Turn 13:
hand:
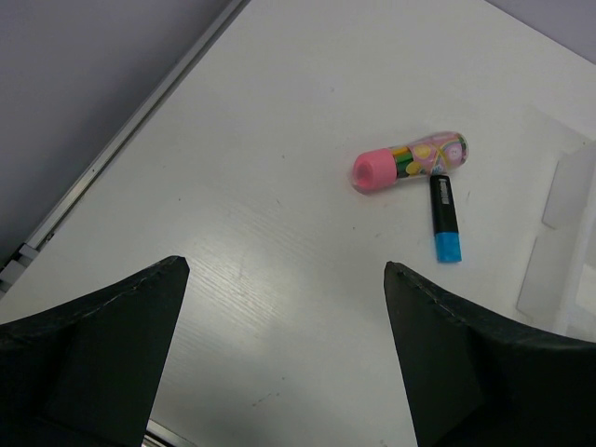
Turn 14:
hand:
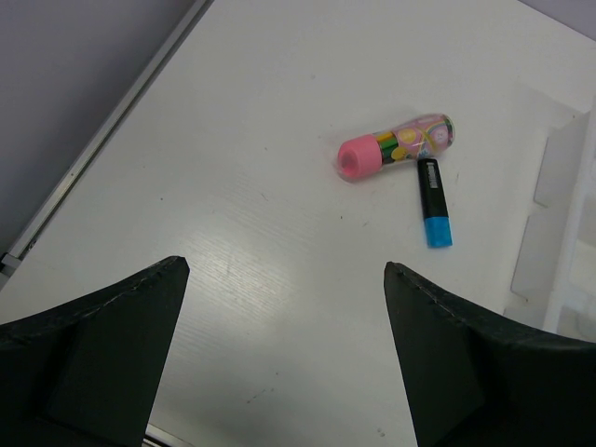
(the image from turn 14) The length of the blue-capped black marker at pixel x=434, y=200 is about 4.1 inches.
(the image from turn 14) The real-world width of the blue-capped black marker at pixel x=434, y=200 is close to 1.0 inches.
